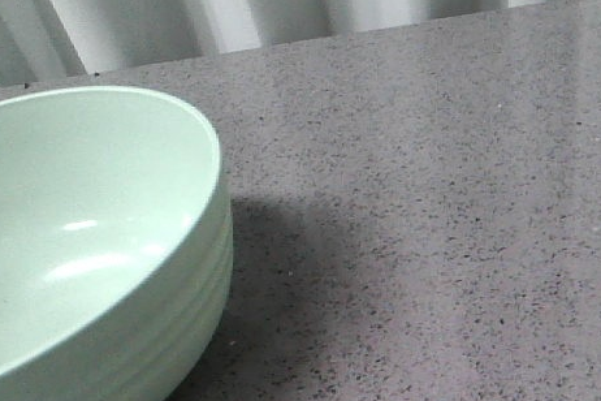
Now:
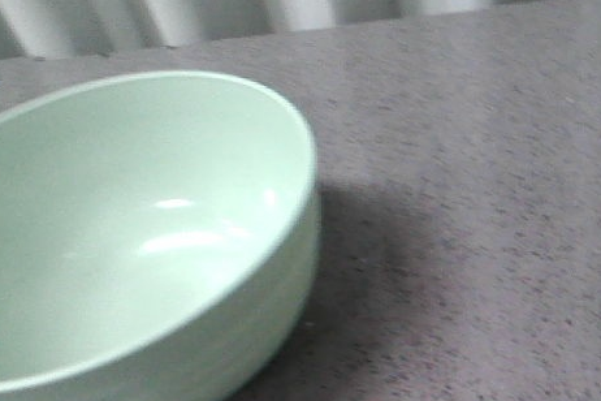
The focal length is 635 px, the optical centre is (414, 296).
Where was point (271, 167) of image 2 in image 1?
[183, 179]
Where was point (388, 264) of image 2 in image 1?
[316, 276]
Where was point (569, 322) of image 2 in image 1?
[501, 321]
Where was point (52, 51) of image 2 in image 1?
out of view
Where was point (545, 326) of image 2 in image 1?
[477, 327]
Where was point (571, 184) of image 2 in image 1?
[502, 185]
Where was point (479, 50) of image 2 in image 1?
[409, 63]
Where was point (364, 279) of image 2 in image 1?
[291, 292]
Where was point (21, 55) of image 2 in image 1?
out of view
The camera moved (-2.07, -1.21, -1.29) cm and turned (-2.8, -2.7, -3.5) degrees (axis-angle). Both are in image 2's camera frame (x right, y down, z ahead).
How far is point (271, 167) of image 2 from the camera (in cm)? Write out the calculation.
Same point in image 1: (183, 179)
Lens distortion: small
With the camera's turn undone = (183, 179) rotated by (2.8, 2.7, 3.5) degrees = (222, 136)
Parallax in x = 222 - 271 = -49 px
Pixels from centre = 222 - 414 = -192 px
Depth = (focal length * move right - pixels from centre * move ahead) / parallax = (635 * (-2.07) - (-192) * (-1.29)) / (-49) = (-1314.45 - 247.68) / (-49) = -1562.13 / (-49) = 31.9 cm
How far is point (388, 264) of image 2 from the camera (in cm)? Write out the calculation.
Same point in image 1: (316, 276)
Lens distortion: small
With the camera's turn undone = (316, 276) rotated by (2.8, 2.7, 3.5) degrees = (349, 240)
Parallax in x = 349 - 388 = -39 px
Pixels from centre = 349 - 414 = -65 px
Depth = (focal length * move right - pixels from centre * move ahead) / parallax = (635 * (-2.07) - (-65) * (-1.29)) / (-39) = (-1314.45 - 83.85) / (-39) = -1398.3 / (-39) = 35.9 cm
